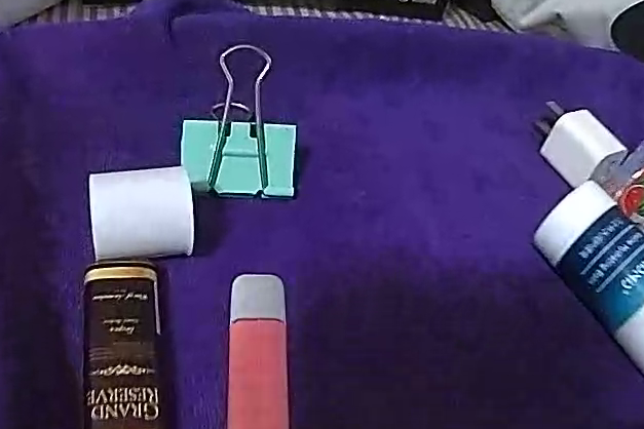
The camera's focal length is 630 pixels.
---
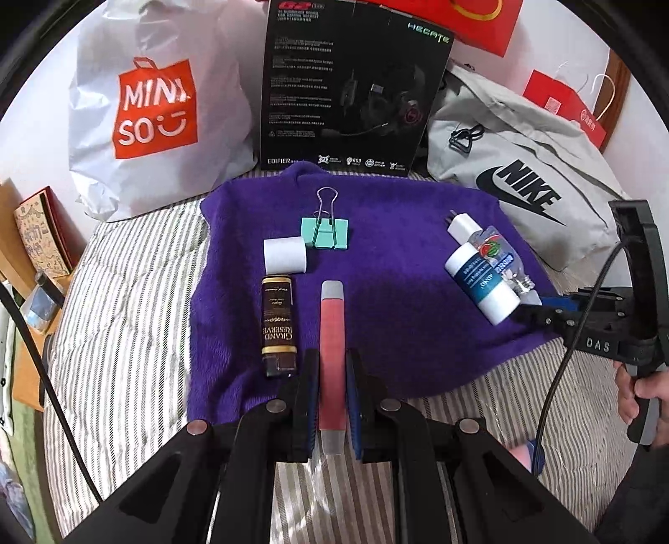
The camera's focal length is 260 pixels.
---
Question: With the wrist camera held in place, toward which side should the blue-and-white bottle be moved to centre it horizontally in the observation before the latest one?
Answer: Left

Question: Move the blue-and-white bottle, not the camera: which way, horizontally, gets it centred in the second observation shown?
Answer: Left

